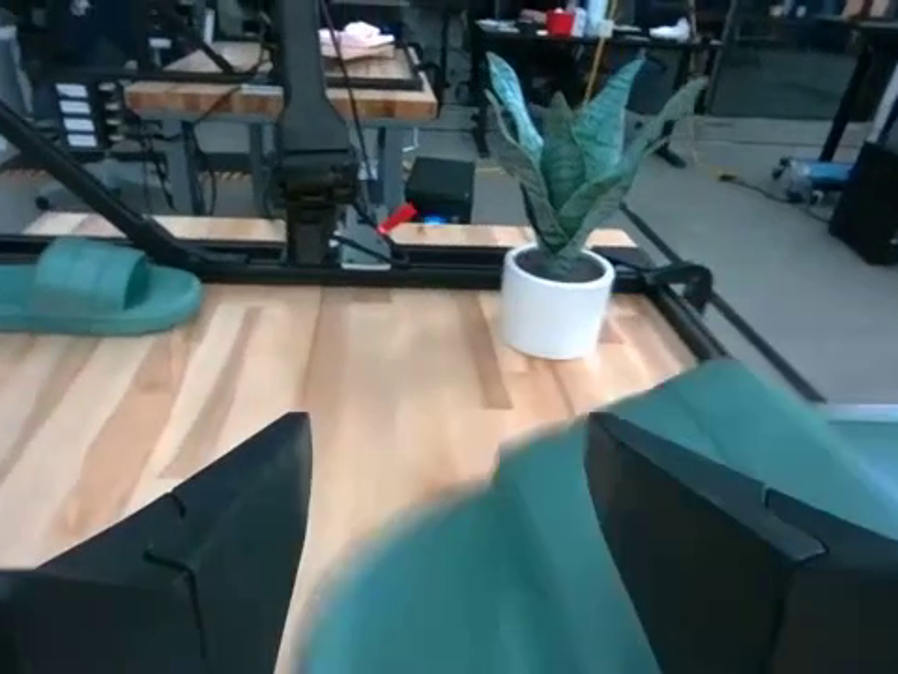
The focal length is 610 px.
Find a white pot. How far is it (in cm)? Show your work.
Position in the image: (552, 311)
Opposite edges: (501, 296), (607, 310)
Size in pixels = sqrt((607 - 501)^2 + (310 - 296)^2) = 107 px
Physical size ≈ 9.4 cm
Distance from the camera = focal length * physical size / size in pixels = 610 * 9.4 / 107 = 53.6 cm
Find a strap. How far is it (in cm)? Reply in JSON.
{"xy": [92, 272], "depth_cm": 53.5}
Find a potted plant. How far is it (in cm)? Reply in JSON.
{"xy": [573, 161], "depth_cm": 48.5}
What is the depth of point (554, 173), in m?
0.490
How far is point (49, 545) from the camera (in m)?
0.353
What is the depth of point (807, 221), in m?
3.368
